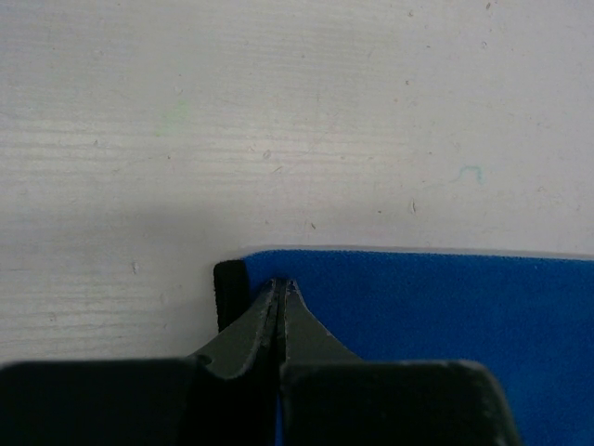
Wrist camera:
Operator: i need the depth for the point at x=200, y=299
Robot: It's 0.145m away.
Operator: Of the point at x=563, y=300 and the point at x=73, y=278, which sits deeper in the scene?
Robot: The point at x=563, y=300 is the farther one.
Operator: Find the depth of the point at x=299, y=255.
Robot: 0.152m, roughly.
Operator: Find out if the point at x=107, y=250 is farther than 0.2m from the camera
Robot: no
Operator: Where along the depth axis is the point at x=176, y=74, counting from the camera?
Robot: That's 0.137m.
